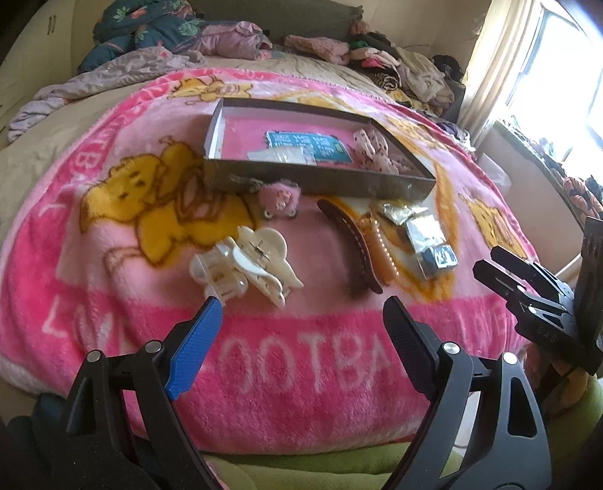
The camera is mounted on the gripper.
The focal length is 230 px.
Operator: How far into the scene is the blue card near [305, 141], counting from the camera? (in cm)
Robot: 33.7 centimeters
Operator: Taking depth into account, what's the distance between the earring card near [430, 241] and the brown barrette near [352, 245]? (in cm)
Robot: 12.5 centimeters
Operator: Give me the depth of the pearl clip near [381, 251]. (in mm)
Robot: 224 millimeters
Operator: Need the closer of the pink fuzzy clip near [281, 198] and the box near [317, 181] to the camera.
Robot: The pink fuzzy clip
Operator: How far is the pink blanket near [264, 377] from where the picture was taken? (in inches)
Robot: 5.8 inches
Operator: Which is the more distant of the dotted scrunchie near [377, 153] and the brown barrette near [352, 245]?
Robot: The dotted scrunchie
